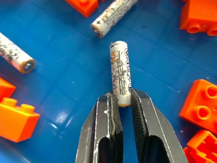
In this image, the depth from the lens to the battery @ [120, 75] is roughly 9.8 cm.
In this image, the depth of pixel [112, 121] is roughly 6.6 cm.
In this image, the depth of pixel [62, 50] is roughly 11.8 cm.
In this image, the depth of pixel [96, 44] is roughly 11.9 cm.
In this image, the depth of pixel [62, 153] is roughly 10.1 cm.
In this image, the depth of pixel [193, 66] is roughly 11.5 cm.
